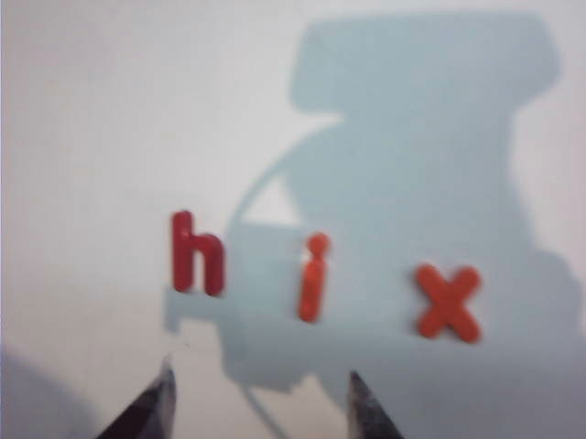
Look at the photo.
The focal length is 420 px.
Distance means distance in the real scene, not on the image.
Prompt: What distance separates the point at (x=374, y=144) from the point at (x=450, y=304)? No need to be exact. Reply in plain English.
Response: approx 59 mm

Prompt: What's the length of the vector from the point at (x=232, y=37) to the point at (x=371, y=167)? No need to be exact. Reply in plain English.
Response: Approximately 70 mm.

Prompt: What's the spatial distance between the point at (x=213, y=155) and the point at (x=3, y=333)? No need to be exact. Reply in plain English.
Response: 141 mm or so.

